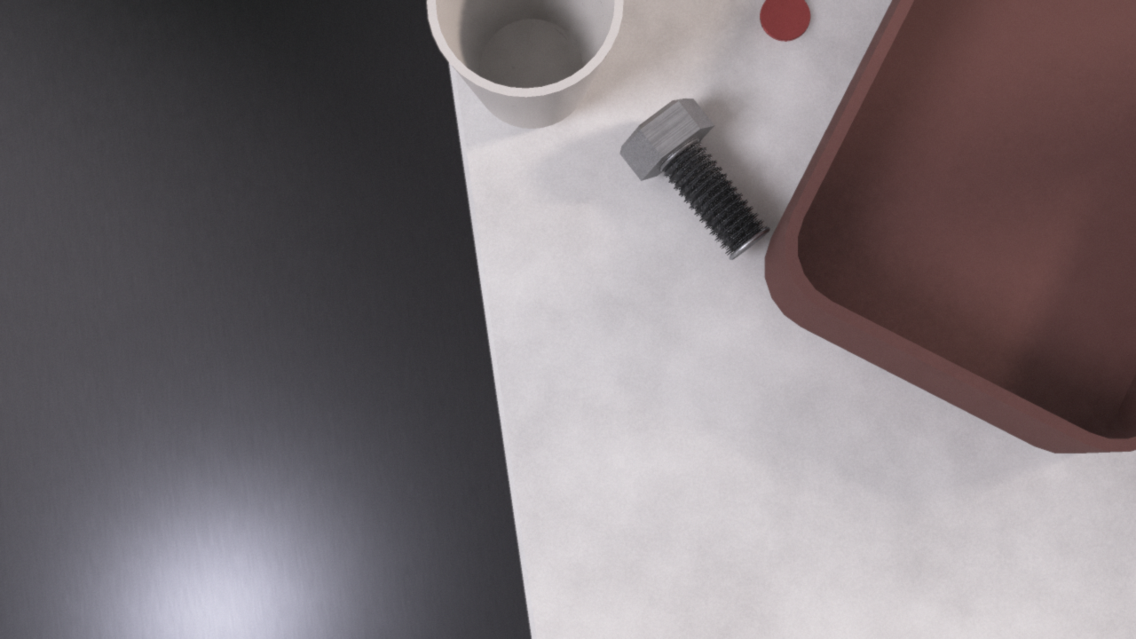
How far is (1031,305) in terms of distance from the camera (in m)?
0.504

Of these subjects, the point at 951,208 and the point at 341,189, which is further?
the point at 341,189

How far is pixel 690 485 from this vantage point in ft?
1.643

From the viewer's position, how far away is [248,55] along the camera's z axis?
1.372 metres

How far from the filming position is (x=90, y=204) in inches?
53.27

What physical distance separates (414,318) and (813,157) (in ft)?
2.866

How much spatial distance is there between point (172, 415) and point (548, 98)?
98.1 cm

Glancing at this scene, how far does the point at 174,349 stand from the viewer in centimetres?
133.5

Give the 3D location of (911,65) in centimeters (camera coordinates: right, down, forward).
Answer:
(13.6, -10.1, 51.6)

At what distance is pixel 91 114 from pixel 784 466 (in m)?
1.076

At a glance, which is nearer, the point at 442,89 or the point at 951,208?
the point at 951,208

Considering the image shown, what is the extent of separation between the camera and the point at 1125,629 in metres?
0.494

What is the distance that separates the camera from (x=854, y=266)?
506mm

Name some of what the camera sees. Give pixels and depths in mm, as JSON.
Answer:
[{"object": "bolt", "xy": [692, 172], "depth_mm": 493}]

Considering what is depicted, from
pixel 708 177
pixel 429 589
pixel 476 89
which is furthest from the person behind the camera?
pixel 429 589

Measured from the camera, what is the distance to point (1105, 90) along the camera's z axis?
514 mm

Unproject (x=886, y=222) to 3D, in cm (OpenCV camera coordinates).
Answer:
(12.4, -3.8, 50.8)

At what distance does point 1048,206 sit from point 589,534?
0.723 ft
